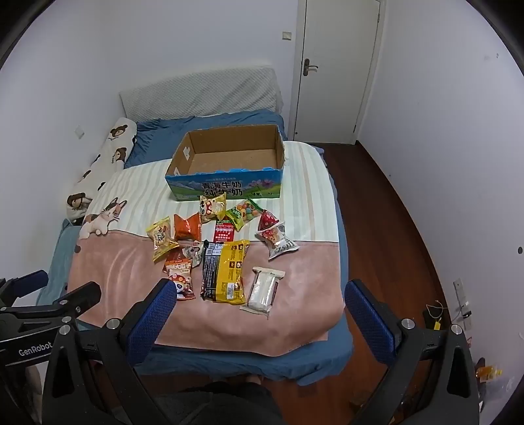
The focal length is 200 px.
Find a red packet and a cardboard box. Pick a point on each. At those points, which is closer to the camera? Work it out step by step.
Red packet: pixel (224, 229), depth ≈ 55.3 cm
Cardboard box: pixel (239, 161), depth ≈ 70.1 cm
Depths: 55.3 < 70.1
Closer: red packet
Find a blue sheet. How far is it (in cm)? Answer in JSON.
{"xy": [159, 138], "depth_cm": 147.3}
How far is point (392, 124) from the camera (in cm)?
150.4
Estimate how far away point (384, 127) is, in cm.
163.5
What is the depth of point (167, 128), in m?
1.559
